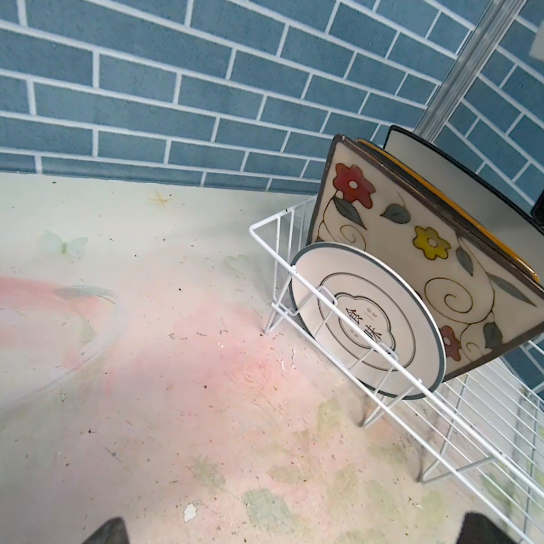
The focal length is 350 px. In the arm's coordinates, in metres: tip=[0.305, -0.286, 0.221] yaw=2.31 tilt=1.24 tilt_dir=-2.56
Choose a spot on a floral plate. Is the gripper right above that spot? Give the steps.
Floral plate: at (432, 255)
Going straight down, the gripper lands: below the image
Error right in the image: about 0.145 m
Error up in the image: about 0.218 m
Image right, in the arm's axes = (cos(yaw), sin(yaw)) = (cos(2.31), sin(2.31)) = (-0.674, 0.739)
Image up, in the arm's axes = (-sin(yaw), cos(yaw)) = (-0.739, -0.674)
Move = error right * image right + error up * image up = 0.145 * (-0.674, 0.739) + 0.218 * (-0.739, -0.674) = (-0.259, -0.040) m
Target = tip + move = (0.305, -0.286) + (-0.259, -0.040) = (0.046, -0.326) m
Length of the move = sqrt((-0.259)^2 + (-0.040)^2) = 0.262 m
Lined up (within 0.02 m)? 0.262 >= 0.02, so no
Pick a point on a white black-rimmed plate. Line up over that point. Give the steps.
White black-rimmed plate: at (474, 199)
Going straight down, the gripper lands: below the image
Error right in the image: about 0.186 m
Error up in the image: about 0.277 m
Image right, in the arm's axes = (cos(yaw), sin(yaw)) = (cos(2.31), sin(2.31)) = (-0.674, 0.739)
Image up, in the arm's axes = (-sin(yaw), cos(yaw)) = (-0.739, -0.674)
Move = error right * image right + error up * image up = 0.186 * (-0.674, 0.739) + 0.277 * (-0.739, -0.674) = (-0.330, -0.049) m
Target = tip + move = (0.305, -0.286) + (-0.330, -0.049) = (-0.025, -0.335) m
Length of the move = sqrt((-0.330)^2 + (-0.049)^2) = 0.334 m
Lined up already (within 0.02 m)? 0.334 >= 0.02, so no
